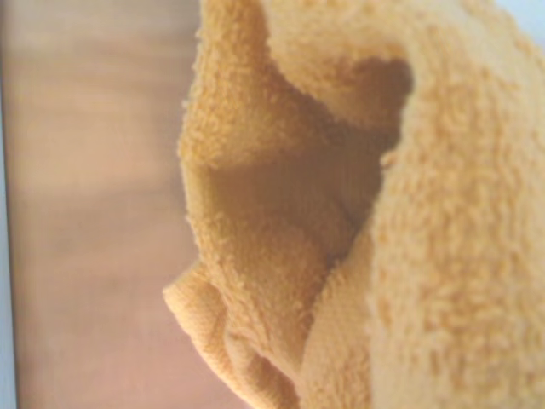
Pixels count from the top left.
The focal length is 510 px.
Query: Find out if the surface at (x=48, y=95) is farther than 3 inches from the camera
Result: Yes
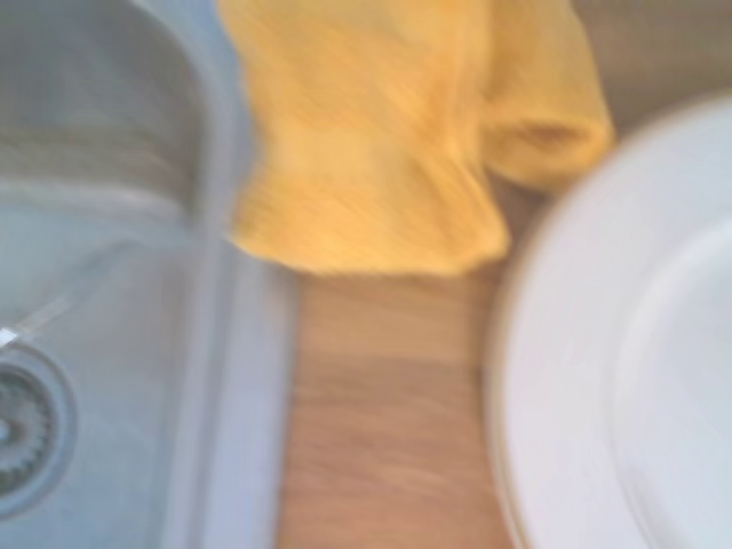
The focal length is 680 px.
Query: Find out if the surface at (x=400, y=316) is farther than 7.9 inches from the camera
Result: Yes
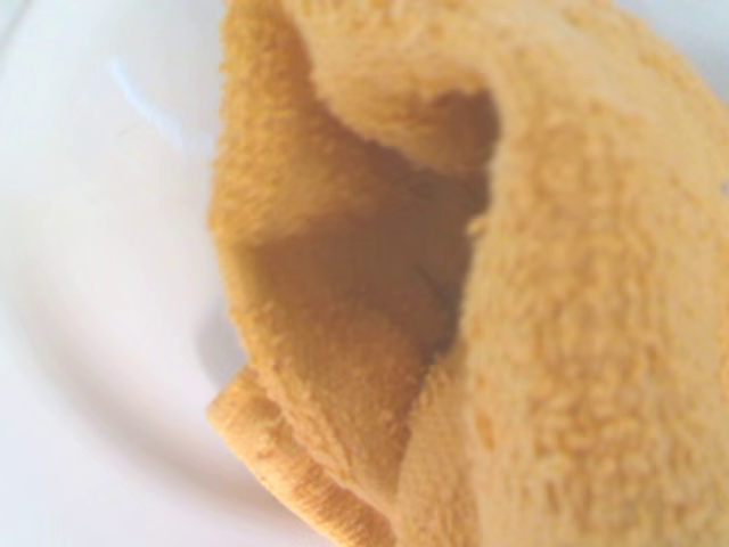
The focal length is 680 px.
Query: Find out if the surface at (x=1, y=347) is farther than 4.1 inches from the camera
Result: Yes
